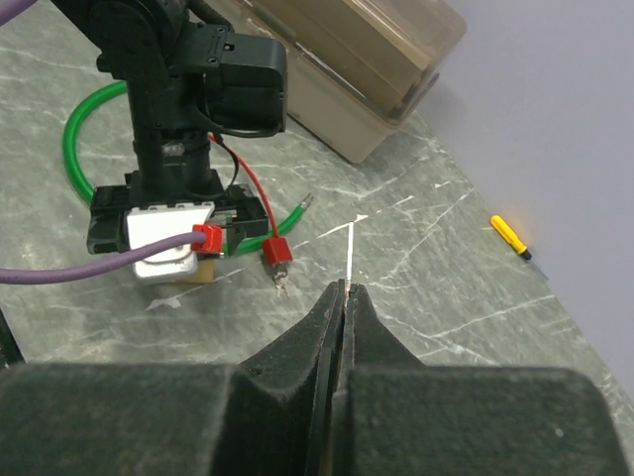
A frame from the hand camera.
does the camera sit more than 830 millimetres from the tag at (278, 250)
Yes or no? no
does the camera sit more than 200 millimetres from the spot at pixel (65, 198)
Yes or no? yes
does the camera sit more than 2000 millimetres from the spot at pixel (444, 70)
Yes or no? no
